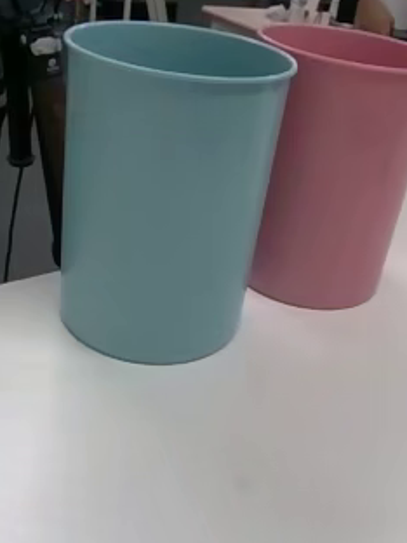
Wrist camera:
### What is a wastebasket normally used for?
It is used for holding rubbish until it is thrown out.

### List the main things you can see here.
Two bins, a white table, a black cable

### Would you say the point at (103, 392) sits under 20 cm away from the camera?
no

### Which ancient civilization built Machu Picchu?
The Inca

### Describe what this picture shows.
A light blue bin and a pink bin stand next to each other on a white surface, with a cluttered room behind them.

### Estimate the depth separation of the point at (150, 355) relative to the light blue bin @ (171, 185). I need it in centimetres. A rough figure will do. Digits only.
7

